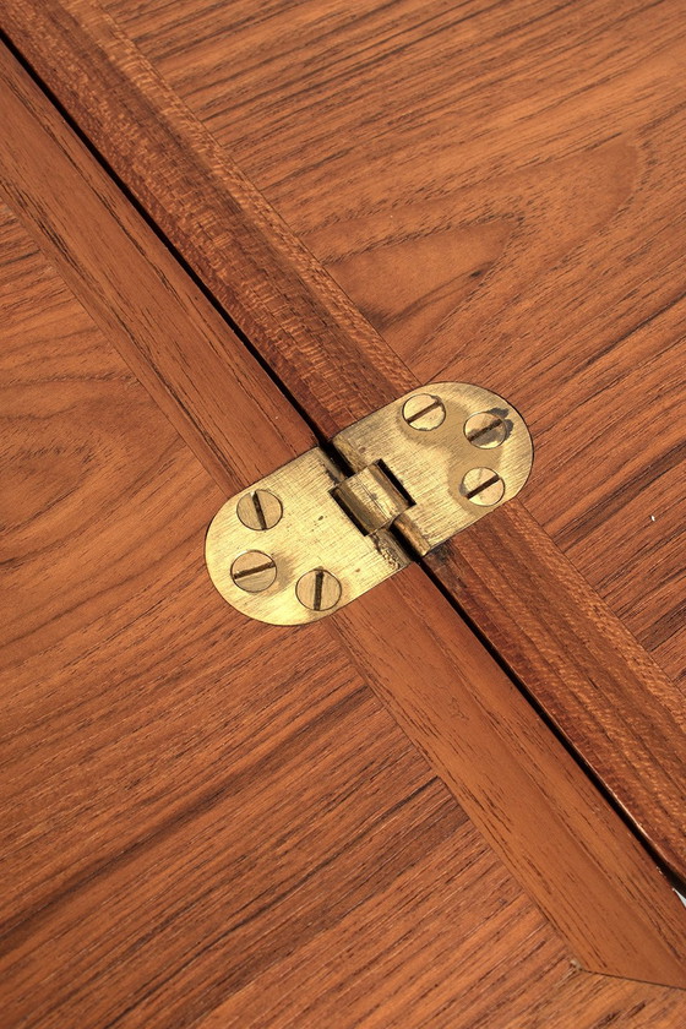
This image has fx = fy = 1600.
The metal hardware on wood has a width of 3 cm.
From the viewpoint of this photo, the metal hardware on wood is 35 cm away.
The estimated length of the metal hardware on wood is 8 cm.
